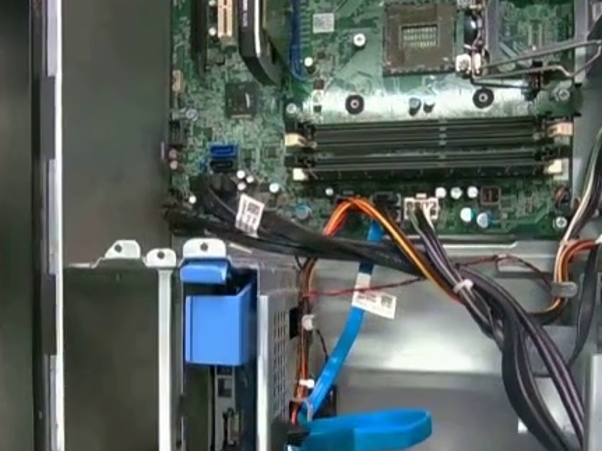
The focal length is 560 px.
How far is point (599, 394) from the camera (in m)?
0.182
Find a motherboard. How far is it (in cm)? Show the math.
Location: (401, 78)
Endpoints: (171, 94), (578, 94)
Apparent size = 578 - 171 = 407 px
Physical size ≈ 24.8 cm
Depth = focal length * physical size / apparent size = 560 * 24.8 / 407 = 34.1 cm
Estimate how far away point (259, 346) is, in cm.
22.2
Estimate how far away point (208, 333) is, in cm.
21.4
